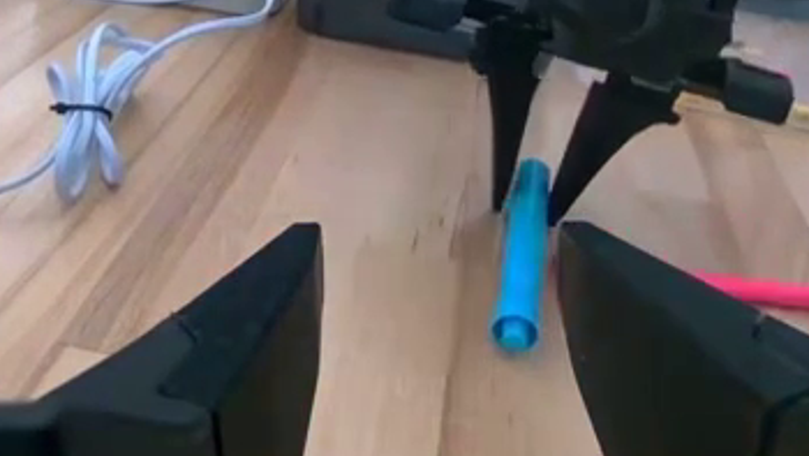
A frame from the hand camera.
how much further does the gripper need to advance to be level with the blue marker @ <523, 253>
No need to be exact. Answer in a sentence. Along the gripper's pointing direction, the blue marker @ <523, 253> lies ahead of the fingertips by 7 in.
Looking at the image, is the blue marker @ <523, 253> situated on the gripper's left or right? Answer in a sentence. Measured against the claw, the blue marker @ <523, 253> lies right.
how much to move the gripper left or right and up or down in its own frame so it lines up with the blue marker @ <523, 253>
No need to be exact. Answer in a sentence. The alignment correction needed for the blue marker @ <523, 253> in the gripper's frame is 2 in right and 4 in down.
